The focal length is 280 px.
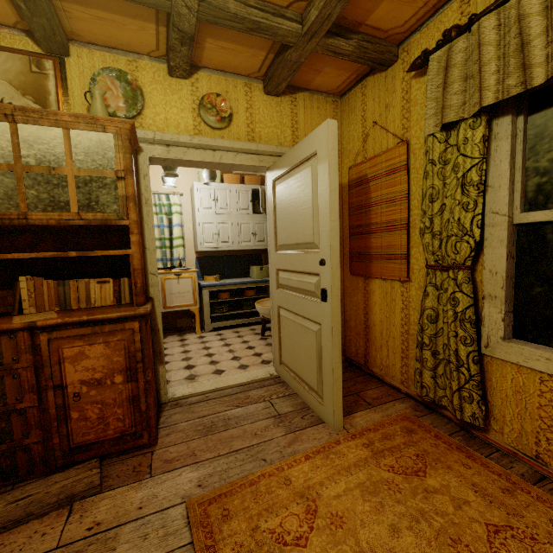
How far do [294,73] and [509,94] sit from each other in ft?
5.27

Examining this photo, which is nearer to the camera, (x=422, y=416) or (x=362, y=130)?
(x=422, y=416)

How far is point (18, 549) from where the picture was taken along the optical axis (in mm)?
1263

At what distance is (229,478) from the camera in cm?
161

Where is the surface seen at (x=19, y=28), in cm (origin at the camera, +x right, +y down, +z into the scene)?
(-180, -174, 194)

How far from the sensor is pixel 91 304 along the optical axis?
198cm

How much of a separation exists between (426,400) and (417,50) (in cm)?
271

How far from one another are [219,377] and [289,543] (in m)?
1.84

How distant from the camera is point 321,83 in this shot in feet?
8.91

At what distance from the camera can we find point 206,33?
6.70 ft

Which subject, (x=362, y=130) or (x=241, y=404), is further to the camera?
(x=362, y=130)

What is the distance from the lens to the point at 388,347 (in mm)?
2580

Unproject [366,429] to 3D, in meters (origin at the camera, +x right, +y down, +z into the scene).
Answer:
(0.65, 1.09, 1.98)

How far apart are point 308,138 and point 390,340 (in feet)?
6.15

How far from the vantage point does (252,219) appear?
4898 mm

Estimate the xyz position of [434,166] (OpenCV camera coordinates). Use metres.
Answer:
(1.07, -0.75, 1.88)

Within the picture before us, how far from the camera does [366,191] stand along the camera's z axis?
2.65 meters

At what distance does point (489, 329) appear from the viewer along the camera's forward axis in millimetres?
1741

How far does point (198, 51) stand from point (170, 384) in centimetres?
299

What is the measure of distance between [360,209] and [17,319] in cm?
279

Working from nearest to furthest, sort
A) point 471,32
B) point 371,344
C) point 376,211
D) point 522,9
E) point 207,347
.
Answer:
1. point 522,9
2. point 471,32
3. point 376,211
4. point 371,344
5. point 207,347

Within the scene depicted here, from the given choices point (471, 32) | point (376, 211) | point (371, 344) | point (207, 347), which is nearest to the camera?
point (471, 32)

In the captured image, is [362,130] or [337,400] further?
[362,130]
